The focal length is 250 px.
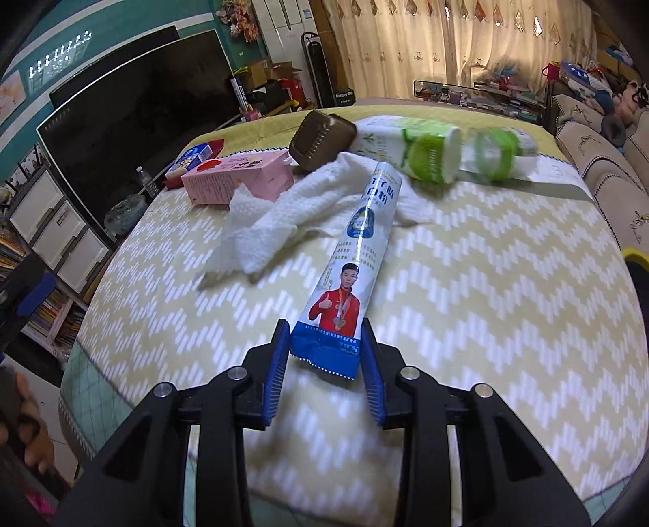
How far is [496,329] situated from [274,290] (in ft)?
0.496

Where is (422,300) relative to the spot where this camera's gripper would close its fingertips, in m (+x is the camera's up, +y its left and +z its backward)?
(0.015, -0.061, -0.016)

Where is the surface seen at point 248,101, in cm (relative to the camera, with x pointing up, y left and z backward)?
(131.6, 59.0, -161.6)

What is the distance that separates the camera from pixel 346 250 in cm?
12.8

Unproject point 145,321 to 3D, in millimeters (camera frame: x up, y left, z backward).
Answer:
(-52, 164, -185)

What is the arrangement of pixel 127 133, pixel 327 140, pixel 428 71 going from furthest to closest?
pixel 428 71, pixel 127 133, pixel 327 140

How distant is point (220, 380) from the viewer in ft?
0.227

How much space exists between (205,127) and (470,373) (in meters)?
2.012

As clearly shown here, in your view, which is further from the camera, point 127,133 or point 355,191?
point 127,133

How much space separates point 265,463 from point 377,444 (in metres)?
0.063

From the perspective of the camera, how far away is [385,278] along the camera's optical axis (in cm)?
16.1

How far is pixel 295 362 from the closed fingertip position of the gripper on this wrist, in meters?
0.029

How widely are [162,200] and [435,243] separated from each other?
38.0cm

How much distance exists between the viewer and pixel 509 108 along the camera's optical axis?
4.448 feet

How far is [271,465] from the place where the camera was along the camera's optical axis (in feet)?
0.339

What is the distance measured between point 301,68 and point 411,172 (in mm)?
2378

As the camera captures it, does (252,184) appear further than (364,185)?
Yes

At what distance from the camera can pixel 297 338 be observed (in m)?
0.113

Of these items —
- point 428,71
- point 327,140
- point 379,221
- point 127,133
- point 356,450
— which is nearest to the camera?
point 356,450

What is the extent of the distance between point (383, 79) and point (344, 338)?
9.305 ft

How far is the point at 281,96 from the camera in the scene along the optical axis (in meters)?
1.728

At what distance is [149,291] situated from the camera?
208mm

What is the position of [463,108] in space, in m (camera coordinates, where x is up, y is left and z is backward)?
(1.331, -1.201, -1.552)

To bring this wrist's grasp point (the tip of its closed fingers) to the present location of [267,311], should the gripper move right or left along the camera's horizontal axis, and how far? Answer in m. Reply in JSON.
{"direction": "left", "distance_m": 0.039}

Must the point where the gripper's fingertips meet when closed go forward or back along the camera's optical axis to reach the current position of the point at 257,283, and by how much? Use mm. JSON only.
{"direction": "forward", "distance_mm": 53}

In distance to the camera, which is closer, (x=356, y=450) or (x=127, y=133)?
(x=356, y=450)

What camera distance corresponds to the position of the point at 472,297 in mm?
137
